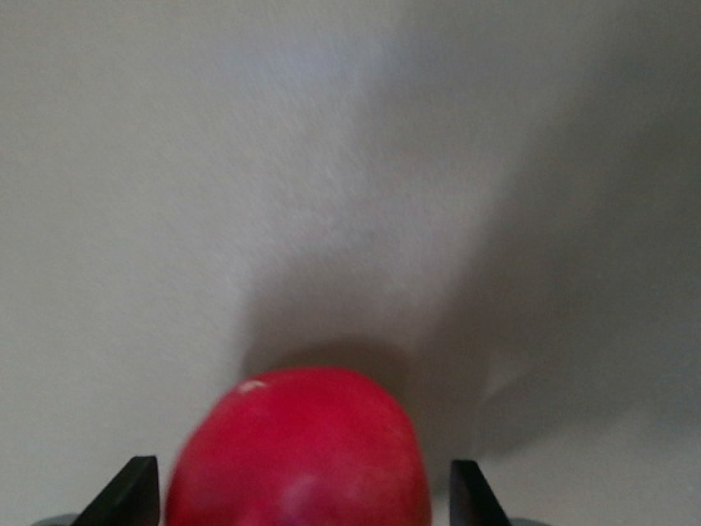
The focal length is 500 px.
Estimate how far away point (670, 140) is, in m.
0.13
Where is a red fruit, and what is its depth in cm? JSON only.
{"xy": [300, 497], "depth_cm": 11.5}
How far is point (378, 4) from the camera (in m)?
0.14
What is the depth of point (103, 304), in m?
0.19
